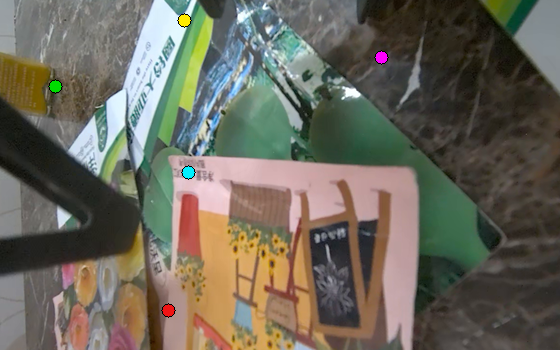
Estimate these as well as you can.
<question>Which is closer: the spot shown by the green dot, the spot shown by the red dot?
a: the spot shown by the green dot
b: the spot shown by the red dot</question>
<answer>b</answer>
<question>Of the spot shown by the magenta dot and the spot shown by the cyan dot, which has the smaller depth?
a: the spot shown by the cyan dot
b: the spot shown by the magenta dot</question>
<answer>b</answer>
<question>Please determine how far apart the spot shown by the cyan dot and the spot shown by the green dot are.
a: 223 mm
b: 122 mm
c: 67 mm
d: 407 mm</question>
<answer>a</answer>
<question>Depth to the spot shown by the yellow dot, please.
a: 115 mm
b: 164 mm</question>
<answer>b</answer>
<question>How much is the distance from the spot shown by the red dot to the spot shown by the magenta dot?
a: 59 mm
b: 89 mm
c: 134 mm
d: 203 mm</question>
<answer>c</answer>
